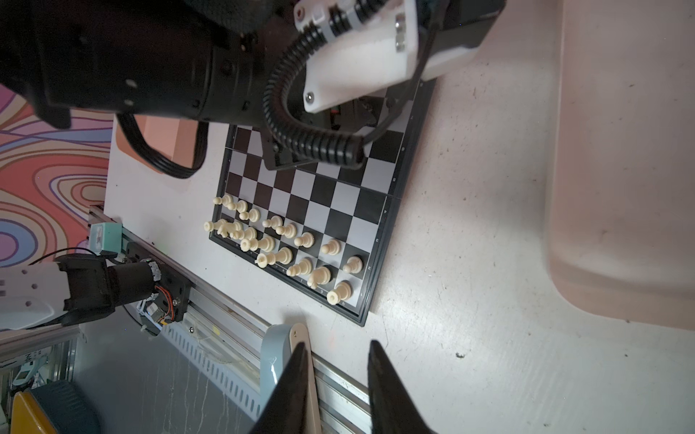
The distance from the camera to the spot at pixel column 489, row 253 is 8.3 inches.
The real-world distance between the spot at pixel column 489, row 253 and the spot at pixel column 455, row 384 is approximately 4.7 inches.
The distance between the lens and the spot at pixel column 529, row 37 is 7.8 inches.
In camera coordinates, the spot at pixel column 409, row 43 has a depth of 4.1 inches.
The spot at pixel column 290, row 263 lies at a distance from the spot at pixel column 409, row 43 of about 9.3 inches.
